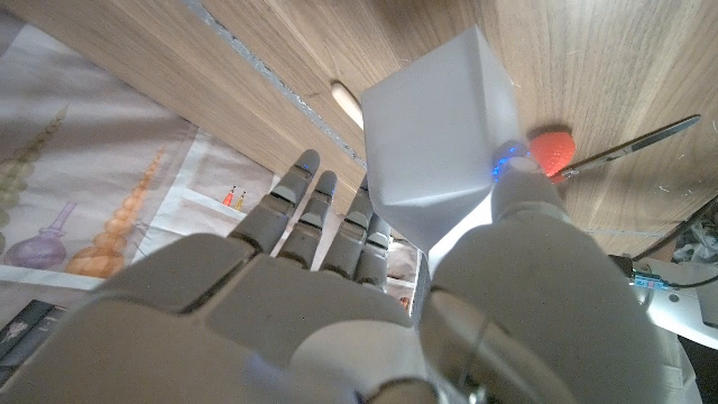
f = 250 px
1. From where this photo was taken, how far away is point 578,225?
Approximately 492 millimetres.
2. In this image, is point 601,91 over 500 millimetres away from the camera? (Y/N)
N.
3. Determine whether point 194,27 is positioned at a distance of less than 500 millimetres from the camera. (Y/N)
Y.
